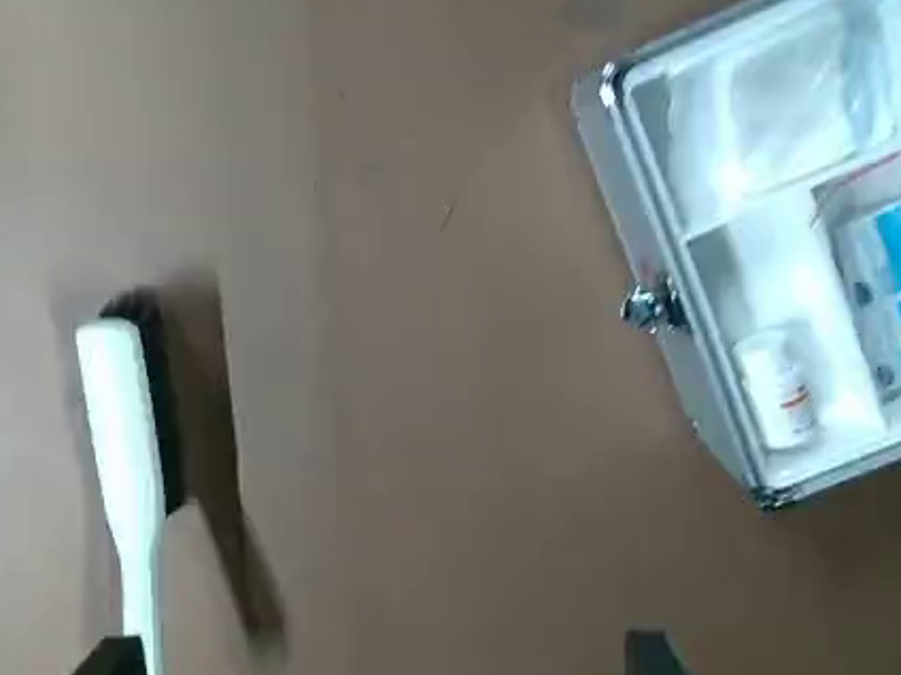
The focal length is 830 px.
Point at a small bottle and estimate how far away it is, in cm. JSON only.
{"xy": [772, 372], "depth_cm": 43.3}
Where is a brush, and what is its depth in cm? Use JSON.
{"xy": [122, 349], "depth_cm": 48.5}
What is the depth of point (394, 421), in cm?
55.0
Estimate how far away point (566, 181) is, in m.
0.52
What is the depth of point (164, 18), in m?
0.49
